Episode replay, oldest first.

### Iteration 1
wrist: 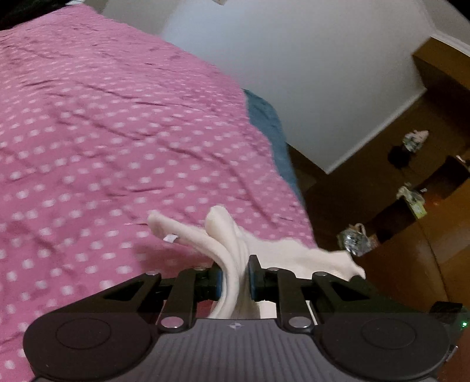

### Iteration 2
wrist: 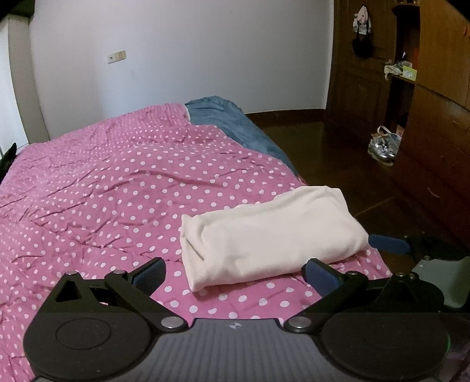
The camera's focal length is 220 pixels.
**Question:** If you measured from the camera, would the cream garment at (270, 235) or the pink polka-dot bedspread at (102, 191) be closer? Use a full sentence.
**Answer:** Between the pink polka-dot bedspread at (102, 191) and the cream garment at (270, 235), the nearer to the camera turns out to be the cream garment.

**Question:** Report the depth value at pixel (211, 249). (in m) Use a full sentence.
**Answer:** Pixel (211, 249) sits 0.25 metres from the camera.

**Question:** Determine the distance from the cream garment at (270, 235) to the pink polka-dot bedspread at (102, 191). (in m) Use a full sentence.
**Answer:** Measured in 3D, the distance from the cream garment at (270, 235) to the pink polka-dot bedspread at (102, 191) is 0.33 metres.

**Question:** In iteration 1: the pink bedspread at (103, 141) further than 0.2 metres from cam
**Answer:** Yes.

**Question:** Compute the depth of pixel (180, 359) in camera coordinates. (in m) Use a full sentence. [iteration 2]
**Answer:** The distance between the lens and pixel (180, 359) is 0.04 metres.

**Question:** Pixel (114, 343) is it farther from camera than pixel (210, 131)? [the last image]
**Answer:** No.

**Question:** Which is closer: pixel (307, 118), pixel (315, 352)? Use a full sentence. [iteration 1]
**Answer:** Of pixel (307, 118) and pixel (315, 352), the shallower in depth is pixel (315, 352).

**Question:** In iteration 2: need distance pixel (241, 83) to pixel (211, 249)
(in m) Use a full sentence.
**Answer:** The real-world distance between pixel (241, 83) and pixel (211, 249) is approximately 2.26 metres.

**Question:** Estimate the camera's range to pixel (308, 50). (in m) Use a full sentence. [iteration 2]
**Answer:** Pixel (308, 50) is at a depth of 1.99 metres.

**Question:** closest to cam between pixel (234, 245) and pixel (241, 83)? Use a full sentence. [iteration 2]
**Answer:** Pixel (234, 245) and pixel (241, 83) differ in depth, and the closer of them is pixel (234, 245).

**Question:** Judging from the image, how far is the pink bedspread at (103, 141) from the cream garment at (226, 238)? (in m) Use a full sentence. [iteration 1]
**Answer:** The distance separating the pink bedspread at (103, 141) and the cream garment at (226, 238) is roughly 0.23 metres.

